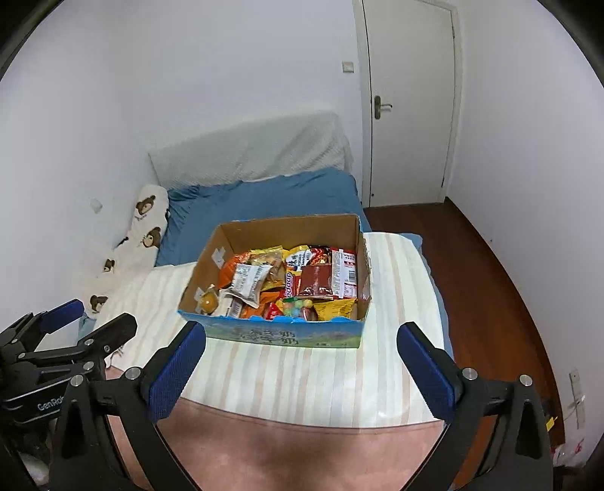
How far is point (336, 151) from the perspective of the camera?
197.9 centimetres

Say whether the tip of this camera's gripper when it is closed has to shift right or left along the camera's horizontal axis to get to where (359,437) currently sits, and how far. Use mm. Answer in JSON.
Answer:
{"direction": "right", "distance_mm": 106}

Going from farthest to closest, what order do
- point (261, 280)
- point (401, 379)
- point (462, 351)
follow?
point (462, 351)
point (261, 280)
point (401, 379)

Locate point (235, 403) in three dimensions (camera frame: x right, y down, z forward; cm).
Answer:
(-14.9, 32.0, 41.9)

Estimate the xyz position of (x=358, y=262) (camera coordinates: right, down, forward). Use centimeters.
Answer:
(13.9, 1.5, 59.4)

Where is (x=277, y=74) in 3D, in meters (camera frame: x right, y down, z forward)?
(-0.229, -1.532, 1.522)

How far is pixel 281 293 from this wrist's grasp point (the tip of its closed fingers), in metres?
0.46

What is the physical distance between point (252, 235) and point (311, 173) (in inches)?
60.64

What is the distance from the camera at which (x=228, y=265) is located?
2.001 ft

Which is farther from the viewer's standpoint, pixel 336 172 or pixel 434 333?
pixel 336 172

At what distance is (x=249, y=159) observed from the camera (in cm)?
196.7

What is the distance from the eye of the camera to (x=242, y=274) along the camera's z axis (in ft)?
1.86

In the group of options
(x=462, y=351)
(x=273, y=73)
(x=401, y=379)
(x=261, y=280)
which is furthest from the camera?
(x=273, y=73)

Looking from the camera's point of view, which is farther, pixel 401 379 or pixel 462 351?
pixel 462 351

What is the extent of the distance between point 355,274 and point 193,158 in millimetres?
1983

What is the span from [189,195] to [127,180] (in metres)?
0.65

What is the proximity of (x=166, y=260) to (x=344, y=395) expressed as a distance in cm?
149.4

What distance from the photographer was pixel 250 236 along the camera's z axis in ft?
2.19

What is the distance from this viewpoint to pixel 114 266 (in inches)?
49.90

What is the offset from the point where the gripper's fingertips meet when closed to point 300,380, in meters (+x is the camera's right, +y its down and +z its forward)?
(-0.010, 0.225, 0.315)

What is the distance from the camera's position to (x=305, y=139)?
1.90 m

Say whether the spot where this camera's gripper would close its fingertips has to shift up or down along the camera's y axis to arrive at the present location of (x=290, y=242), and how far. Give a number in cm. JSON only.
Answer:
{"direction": "up", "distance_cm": 7.7}

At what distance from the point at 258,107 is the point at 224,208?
3.121 feet

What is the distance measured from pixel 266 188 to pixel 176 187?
0.97 m

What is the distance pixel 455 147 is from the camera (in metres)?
1.96

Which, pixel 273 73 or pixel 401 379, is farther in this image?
pixel 273 73

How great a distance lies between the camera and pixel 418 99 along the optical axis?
1693 mm
